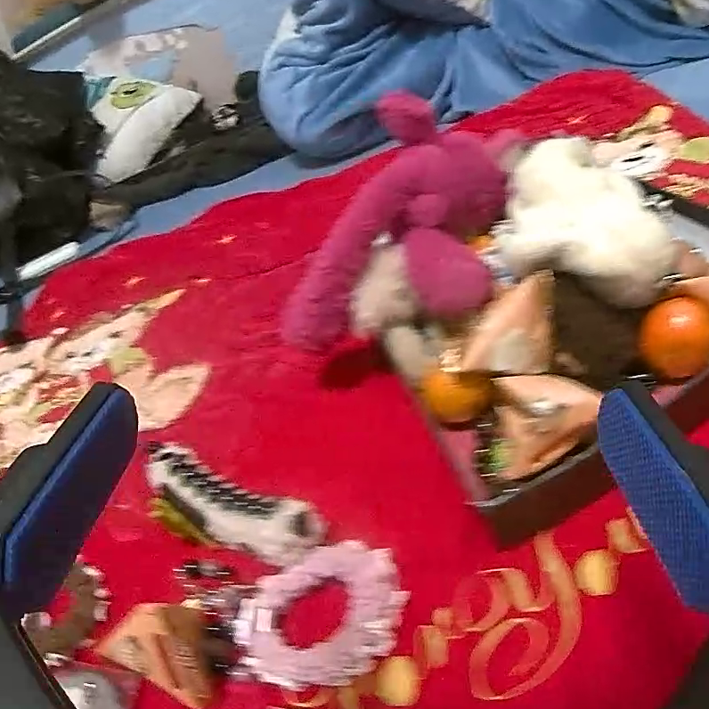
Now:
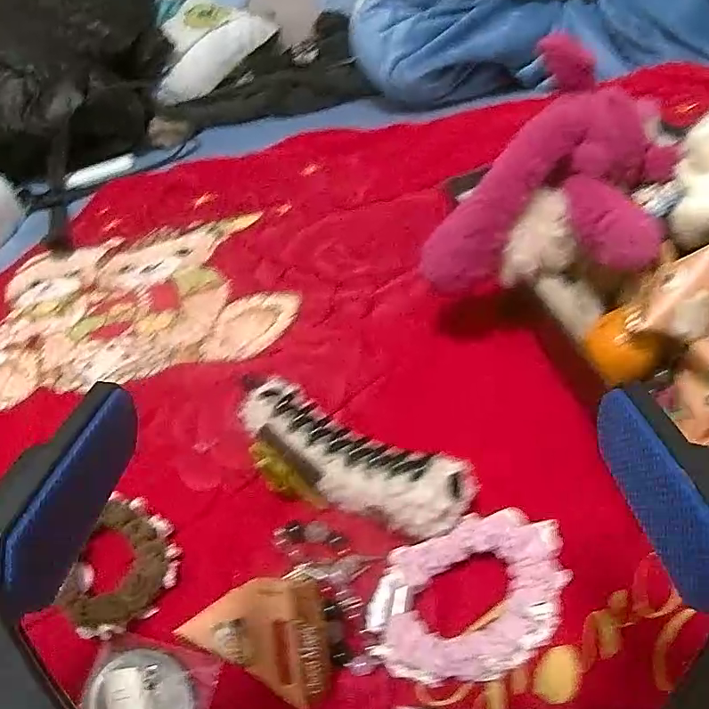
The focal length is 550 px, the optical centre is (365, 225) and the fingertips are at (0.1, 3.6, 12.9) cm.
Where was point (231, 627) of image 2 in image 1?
[131, 644]
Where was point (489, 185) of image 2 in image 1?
[330, 250]
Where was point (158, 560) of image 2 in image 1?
[90, 601]
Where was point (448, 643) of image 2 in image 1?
[302, 654]
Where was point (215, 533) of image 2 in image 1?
[136, 575]
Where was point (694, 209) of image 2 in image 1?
[518, 246]
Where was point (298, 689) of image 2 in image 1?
[189, 693]
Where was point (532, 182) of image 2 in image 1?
[370, 241]
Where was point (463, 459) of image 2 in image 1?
[314, 499]
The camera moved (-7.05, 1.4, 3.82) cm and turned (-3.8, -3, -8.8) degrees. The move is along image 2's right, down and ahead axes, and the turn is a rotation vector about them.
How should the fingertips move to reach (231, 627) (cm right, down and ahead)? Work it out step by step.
In image 1: (131, 644)
Lens distortion: too large to triangulate
Estimated depth ≈ 14.2 cm
Right of the camera ≈ -4.4 cm
Down from the camera ≈ 13.3 cm
From the fingertips = (right, down, depth) - fingertips = (-4.4, 13.3, 14.2) - (0.1, 3.6, 12.9) = (-4.5, 9.7, 1.3) cm
Would the fingertips close on that exact spot? no
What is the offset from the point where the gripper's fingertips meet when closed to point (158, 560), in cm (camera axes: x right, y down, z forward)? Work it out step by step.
In image 1: (90, 601)
Lens distortion: too large to triangulate
Estimated depth ≈ 19.1 cm
Right of the camera ≈ -8.9 cm
Down from the camera ≈ 14.3 cm
From the fingertips = (right, down, depth) - fingertips = (-8.9, 14.3, 19.1) - (0.1, 3.6, 12.9) = (-9.0, 10.7, 6.2) cm
Would the fingertips close on that exact spot? no
